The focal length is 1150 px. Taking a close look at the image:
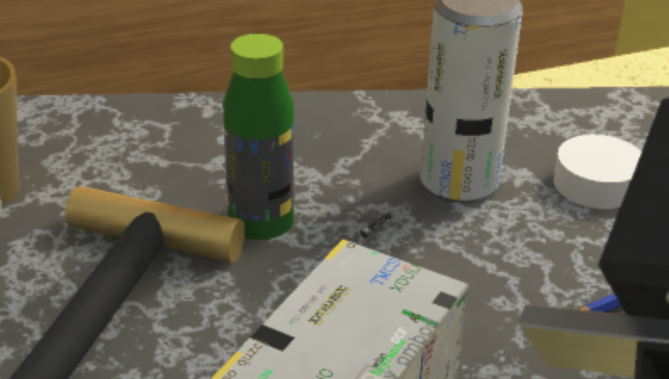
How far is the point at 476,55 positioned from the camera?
0.695 m

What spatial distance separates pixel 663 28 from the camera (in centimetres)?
272.4

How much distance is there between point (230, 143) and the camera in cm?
69.2

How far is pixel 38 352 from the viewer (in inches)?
23.52

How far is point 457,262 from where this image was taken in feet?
2.325

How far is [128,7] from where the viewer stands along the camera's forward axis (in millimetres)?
1138

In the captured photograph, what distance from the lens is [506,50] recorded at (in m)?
0.700

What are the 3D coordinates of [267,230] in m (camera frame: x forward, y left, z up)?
(0.720, 0.042, -0.026)

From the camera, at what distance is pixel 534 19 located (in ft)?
4.353

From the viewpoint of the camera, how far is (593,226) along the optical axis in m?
0.742
